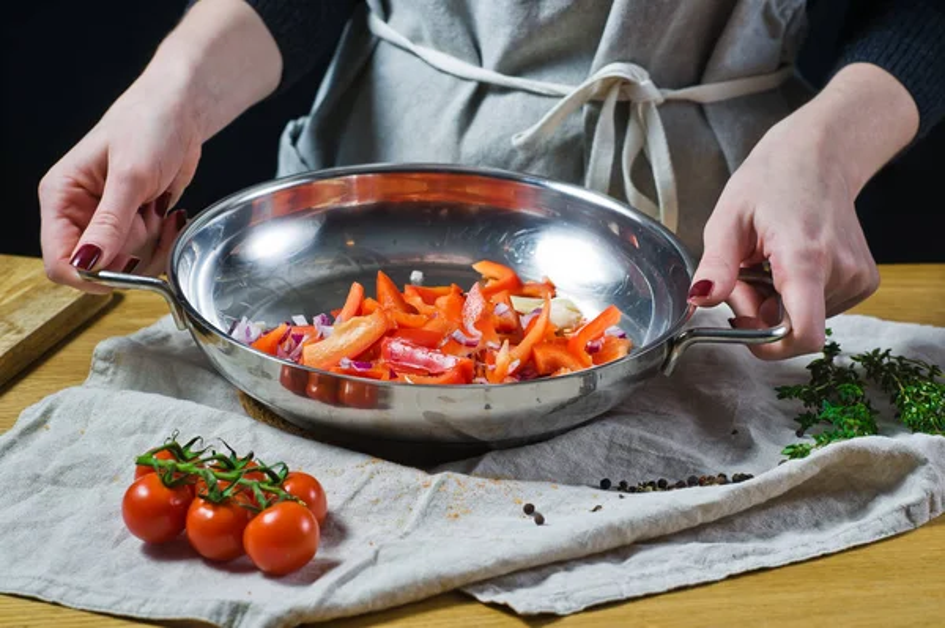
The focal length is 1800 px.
What is the depth value of the cherry tomato at (x=282, y=539)? A rough figure will do.
Close to 813 millimeters.
what depth is the green herb sprig at (x=852, y=400) at
A rough figure will do.
992 millimeters, roughly.
Report the depth value at the stainless steel pan. A rough figure will do.
Approximately 1132 millimeters.
Give me the direct distance from the sliced red bell pepper at (x=347, y=340) to the stainless steel pan at (x=433, y=241). A rough figure will do.
approx 190 millimeters
